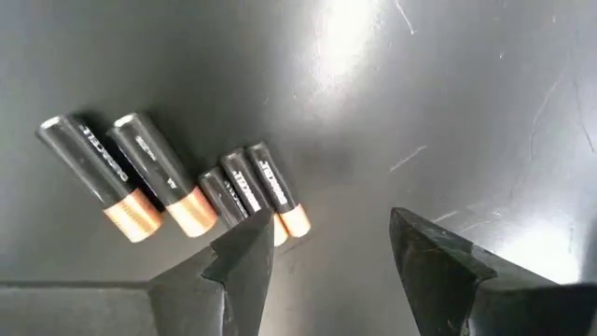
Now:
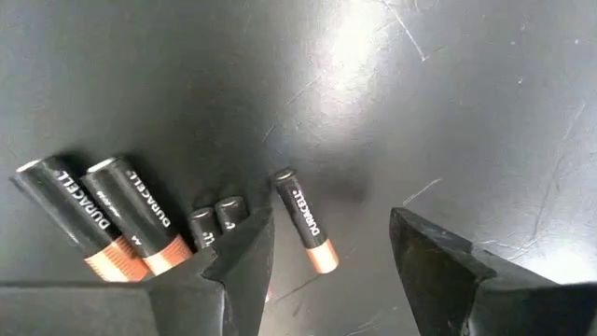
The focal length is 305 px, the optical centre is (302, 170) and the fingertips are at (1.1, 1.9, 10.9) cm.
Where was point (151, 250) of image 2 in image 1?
[171, 200]
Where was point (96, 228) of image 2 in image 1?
[114, 181]
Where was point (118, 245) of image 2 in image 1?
[134, 197]
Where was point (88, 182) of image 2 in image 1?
[114, 135]
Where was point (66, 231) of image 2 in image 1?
[87, 184]
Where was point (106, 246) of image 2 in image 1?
[123, 199]
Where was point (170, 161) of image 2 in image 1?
[183, 119]
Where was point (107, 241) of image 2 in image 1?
[124, 193]
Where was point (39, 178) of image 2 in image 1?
[62, 133]
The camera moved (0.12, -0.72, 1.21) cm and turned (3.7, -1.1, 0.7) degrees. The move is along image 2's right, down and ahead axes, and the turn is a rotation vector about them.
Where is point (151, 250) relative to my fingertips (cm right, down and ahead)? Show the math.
Match in image 1: (171, 200)
Lens distortion: small
Corrected for the turn = (171, 200) rotated by (-3.7, 1.1, -0.7) degrees = (177, 221)
Parallax in y = 221 - 250 = -29 px
Pixels from centre = 221 - 170 = 51 px
Depth = (focal length · move down - pixels from centre · move ahead) / parallax = (305 · (-0.72) - 51 · 1.21) / (-29) = (-219.6 - 61.71) / (-29) = -281.31 / (-29) = 9.7 cm
Right of the camera = (x - centre x) · depth / focal length = (151 - 302) · 9.7 / 305 = -4.8 cm
Down from the camera = (y - centre y) · depth / focal length = (250 - 170) · 9.7 / 305 = 2.5 cm
From the fingertips = (right, down, depth) - fingertips = (-4.8, 2.5, 9.7) - (1.1, 1.9, 10.9) = (-5.9, 0.6, -1.2) cm
Would the fingertips close on that exact spot? no
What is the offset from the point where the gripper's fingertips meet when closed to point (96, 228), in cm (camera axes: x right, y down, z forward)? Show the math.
Match in image 1: (114, 181)
Lens distortion: small
Corrected for the turn = (114, 181) rotated by (-3.7, 1.1, -0.7) degrees = (121, 203)
Parallax in x = 121 - 96 = 25 px
Pixels from centre = 121 - 302 = -181 px
Depth = (focal length · move right - pixels from centre · move ahead) / parallax = (305 · 0.12 - (-181) · 1.21) / 25 = (36.6 - (-219.01)) / 25 = 255.61 / 25 = 10.2 cm
Right of the camera = (x - centre x) · depth / focal length = (96 - 302) · 10.2 / 305 = -6.9 cm
Down from the camera = (y - centre y) · depth / focal length = (228 - 170) · 10.2 / 305 = 1.9 cm
From the fingertips = (right, down, depth) - fingertips = (-6.9, 1.9, 10.2) - (1.1, 1.9, 10.9) = (-8.0, 0.0, -0.7) cm
Would the fingertips close on that exact spot? no
